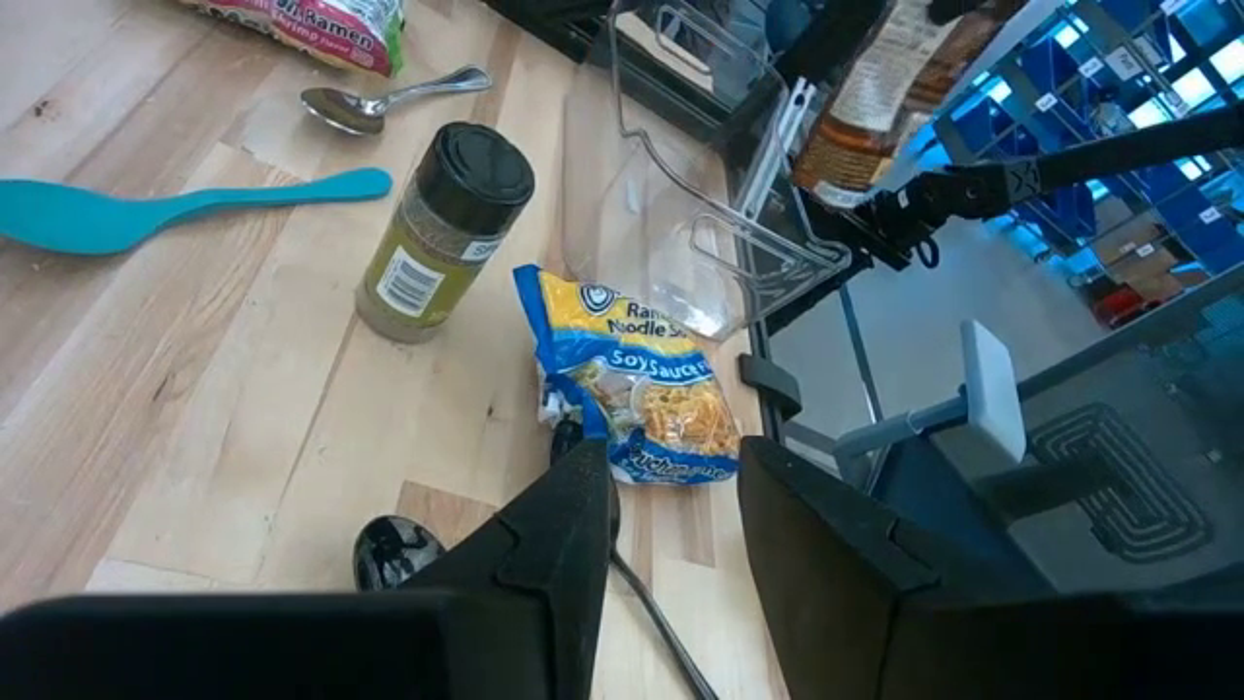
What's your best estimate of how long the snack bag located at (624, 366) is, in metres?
It measures roughly 0.152 metres.
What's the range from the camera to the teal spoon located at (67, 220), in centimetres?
I'd say 24.2 centimetres.
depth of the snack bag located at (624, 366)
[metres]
I'd say 0.332 metres.
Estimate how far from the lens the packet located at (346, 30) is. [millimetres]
362 millimetres, roughly.
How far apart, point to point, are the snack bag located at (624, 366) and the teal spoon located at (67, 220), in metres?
Approximately 0.242 metres.
